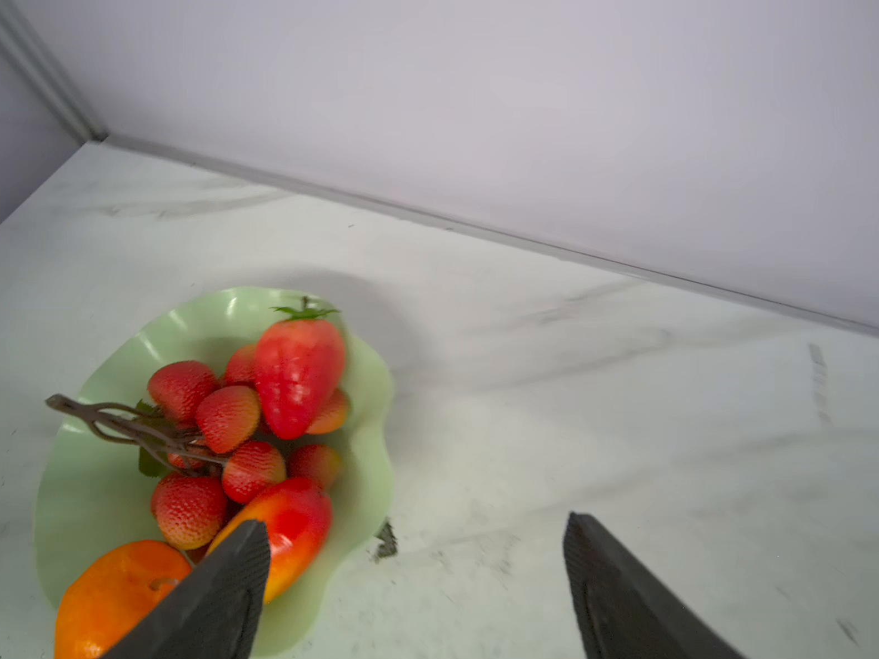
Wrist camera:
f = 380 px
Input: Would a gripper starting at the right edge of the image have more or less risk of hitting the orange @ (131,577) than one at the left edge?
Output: Less
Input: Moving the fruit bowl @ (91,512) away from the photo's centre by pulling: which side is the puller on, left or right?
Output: Left
